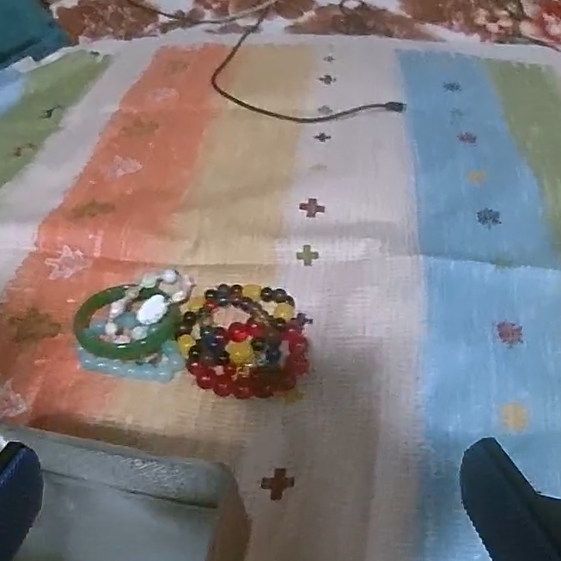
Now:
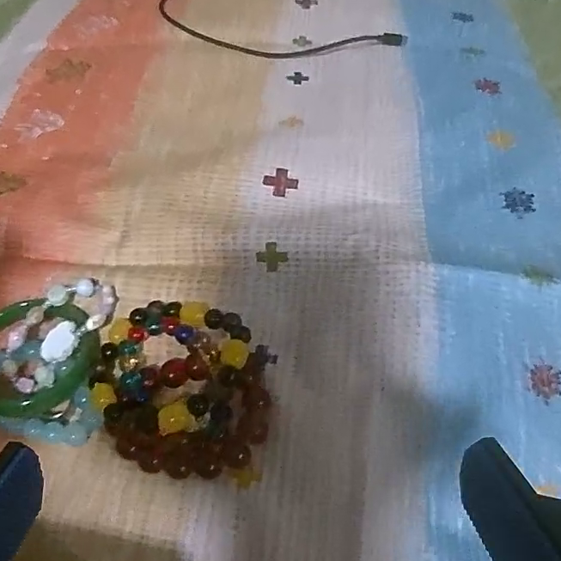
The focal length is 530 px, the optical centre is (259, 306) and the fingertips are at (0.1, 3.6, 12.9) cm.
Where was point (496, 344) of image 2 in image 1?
[470, 309]
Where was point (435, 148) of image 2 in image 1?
[426, 184]
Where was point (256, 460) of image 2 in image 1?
[299, 384]
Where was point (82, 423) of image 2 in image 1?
[169, 364]
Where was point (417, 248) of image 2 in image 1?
[412, 249]
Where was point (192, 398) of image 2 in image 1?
[254, 341]
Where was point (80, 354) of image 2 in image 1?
[167, 318]
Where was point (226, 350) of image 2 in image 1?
[277, 311]
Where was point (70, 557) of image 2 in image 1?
[158, 455]
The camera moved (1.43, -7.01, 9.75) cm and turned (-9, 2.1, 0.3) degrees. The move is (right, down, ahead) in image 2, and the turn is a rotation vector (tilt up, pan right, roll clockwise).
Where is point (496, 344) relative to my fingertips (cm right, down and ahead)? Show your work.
Same point in image 1: (470, 309)
Lens distortion: large, but it has little effect on this depth
Without the rotation = (470, 309) rotated by (9, -2.1, -0.3) degrees = (450, 225)
Parallax in y = 225 - 344 = -119 px
Pixels from centre = 225 - 306 = -81 px
Depth = (focal length * move down - pixels from centre * move ahead) / parallax = (530 * (-7.01) - (-81) * 9.75) / (-119) = (-3715.3 - (-789.75)) / (-119) = -2925.55 / (-119) = 24.6 cm
Right of the camera ≈ 11.8 cm
Down from the camera ≈ 1.9 cm
Offset = (right, down, depth) - fingertips = (11.8, 1.9, 24.6) - (0.1, 3.6, 12.9) = (11.7, -1.7, 11.7) cm
Between the fingers? no
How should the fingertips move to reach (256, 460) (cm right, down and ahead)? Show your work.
Same point in image 1: (299, 384)
Lens distortion: small
Without the rotation = (299, 384) rotated by (9, -2.1, -0.3) degrees = (279, 300)
Parallax in y = 300 - 460 = -160 px
Pixels from centre = 300 - 306 = -6 px
Depth = (focal length * move down - pixels from centre * move ahead) / parallax = (530 * (-7.01) - (-6) * 9.75) / (-160) = (-3715.3 - (-58.5)) / (-160) = -3656.8 / (-160) = 22.9 cm
Right of the camera = (x - centre x) * depth / focal length = (256 - 259) * 22.9 / 530 = -0.1 cm
Down from the camera = (y - centre y) * depth / focal length = (460 - 306) * 22.9 / 530 = 6.7 cm
Offset = (right, down, depth) - fingertips = (-0.1, 6.7, 22.9) - (0.1, 3.6, 12.9) = (-0.2, 3.1, 10.0) cm
Between the fingers? no
